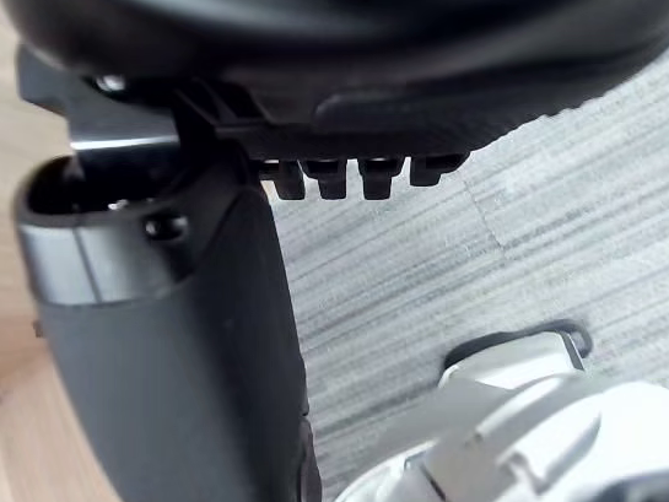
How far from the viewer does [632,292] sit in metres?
0.49

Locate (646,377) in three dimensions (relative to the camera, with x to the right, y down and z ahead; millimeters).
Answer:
(408, 166, 482)

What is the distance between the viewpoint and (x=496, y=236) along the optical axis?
1.804ft

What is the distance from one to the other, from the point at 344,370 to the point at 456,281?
0.736ft

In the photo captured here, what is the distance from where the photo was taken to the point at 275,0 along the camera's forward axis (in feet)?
0.13

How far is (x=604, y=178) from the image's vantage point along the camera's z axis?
517 millimetres

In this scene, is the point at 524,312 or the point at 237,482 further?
the point at 524,312

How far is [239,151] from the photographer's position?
0.07 m

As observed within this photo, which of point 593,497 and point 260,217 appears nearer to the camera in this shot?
point 260,217

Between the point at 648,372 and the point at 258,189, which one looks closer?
the point at 258,189

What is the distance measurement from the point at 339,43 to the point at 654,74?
0.69 m

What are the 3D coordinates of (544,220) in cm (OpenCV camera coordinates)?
(30.4, -4.4, 53.4)

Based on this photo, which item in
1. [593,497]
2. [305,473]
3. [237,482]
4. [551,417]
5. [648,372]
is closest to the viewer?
[237,482]

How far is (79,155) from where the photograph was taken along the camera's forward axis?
0.05 meters

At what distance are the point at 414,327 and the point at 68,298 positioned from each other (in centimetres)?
55.7

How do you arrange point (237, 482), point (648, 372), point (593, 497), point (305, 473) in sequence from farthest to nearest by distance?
point (648, 372) > point (593, 497) > point (305, 473) > point (237, 482)

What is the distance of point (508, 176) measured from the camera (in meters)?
0.55

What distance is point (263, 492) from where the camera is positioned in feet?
0.23

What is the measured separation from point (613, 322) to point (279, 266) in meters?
0.58

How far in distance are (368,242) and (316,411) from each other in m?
0.29

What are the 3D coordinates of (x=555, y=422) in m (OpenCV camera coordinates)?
(0.106, 0.083, 0.178)

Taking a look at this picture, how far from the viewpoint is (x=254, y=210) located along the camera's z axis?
2.69 inches
